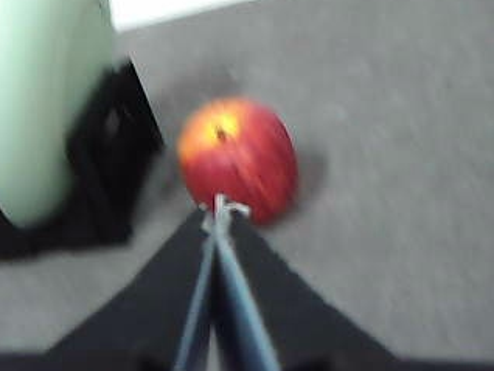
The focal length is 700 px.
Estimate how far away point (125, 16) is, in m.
0.82
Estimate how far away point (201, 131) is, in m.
0.42
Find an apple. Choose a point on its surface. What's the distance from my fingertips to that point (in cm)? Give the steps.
Where the fingertips would meet: pixel (223, 221), depth ≈ 13.4 cm
Apple: pixel (233, 146), depth ≈ 40.5 cm
Ahead = object depth - fingertip depth = 40.5 - 13.4 = 27.1 cm
Right of the fingertips ≈ 0.6 cm
Down from the fingertips ≈ 0.9 cm
Distance = sqrt(ahead^2 + right^2 + down^2) = sqrt(27.1^2 + 0.6^2 + 0.9^2) = 27.1 cm
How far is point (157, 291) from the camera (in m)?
0.09
